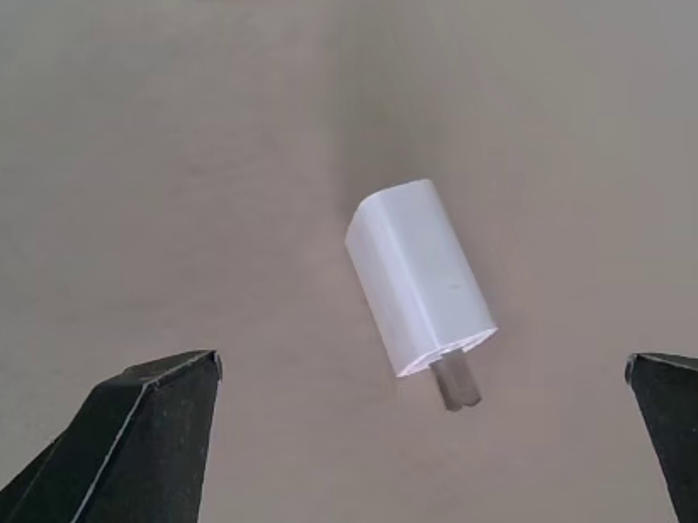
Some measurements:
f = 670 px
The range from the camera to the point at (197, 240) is 0.208 metres.
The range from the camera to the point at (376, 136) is 0.233 metres.
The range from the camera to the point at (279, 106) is 0.230 metres.
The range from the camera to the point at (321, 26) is 0.245 metres.
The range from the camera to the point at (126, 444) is 0.068 metres.
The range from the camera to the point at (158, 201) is 0.209 metres.
